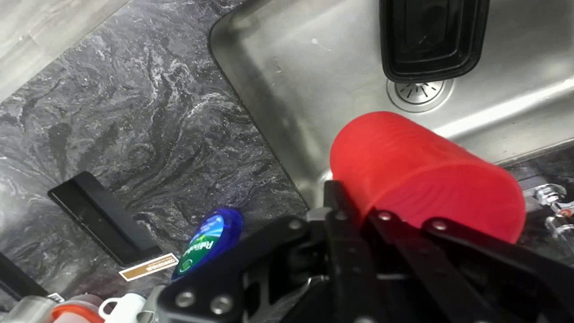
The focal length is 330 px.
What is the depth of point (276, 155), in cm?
61.5
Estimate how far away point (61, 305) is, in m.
0.974
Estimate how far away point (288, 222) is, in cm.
12.1
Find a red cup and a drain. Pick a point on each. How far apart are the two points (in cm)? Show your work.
Red cup: pixel (407, 174), depth ≈ 14.0 cm
Drain: pixel (417, 97), depth ≈ 63.3 cm
Offset in the image plane ≈ 24.0 cm
Depth offset = 63.3 − 14.0 = 49.3 cm
Straight-line distance = √(offset in the image plane² + depth offset²) = √(24.0² + 49.3²) = 54.8 cm
